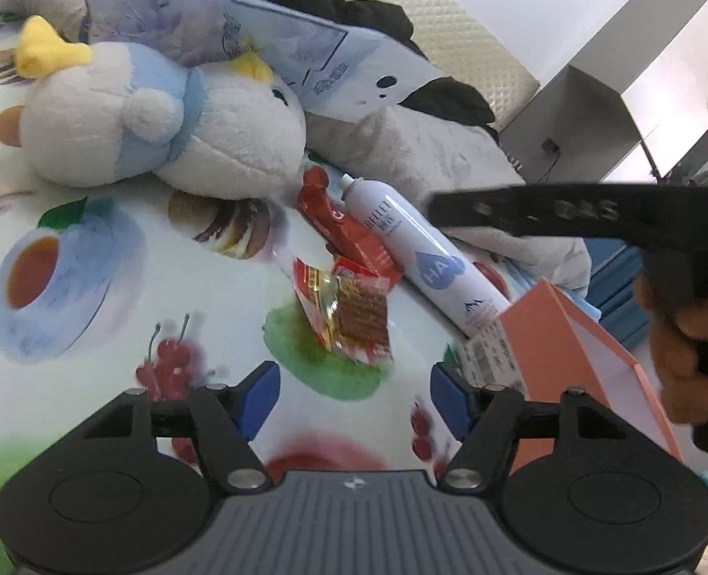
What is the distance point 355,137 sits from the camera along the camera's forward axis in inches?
16.64

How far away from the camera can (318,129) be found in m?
0.413

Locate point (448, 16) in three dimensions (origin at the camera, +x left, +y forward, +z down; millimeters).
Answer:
(-456, 1394, -1311)

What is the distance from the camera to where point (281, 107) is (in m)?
0.242

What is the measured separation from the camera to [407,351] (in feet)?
1.025

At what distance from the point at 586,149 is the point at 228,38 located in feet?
7.256

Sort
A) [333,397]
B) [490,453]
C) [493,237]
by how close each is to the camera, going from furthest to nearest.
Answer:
[493,237] > [333,397] > [490,453]

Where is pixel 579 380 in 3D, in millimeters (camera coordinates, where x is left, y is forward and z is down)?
(-169, 234, 70)

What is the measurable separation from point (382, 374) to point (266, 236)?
0.143 meters

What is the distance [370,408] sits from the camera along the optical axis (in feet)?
0.803

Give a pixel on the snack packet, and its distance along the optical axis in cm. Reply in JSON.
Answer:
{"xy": [351, 309], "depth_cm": 28.3}

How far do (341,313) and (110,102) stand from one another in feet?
0.694

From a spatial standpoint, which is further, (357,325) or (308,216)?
(308,216)

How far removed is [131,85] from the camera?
15.7 cm

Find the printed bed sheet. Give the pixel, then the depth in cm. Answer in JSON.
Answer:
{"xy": [110, 280], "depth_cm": 18.1}

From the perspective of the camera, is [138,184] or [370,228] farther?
[370,228]

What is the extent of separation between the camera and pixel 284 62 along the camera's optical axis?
0.813ft

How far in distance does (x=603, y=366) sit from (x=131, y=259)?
0.558 m

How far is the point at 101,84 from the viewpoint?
143mm
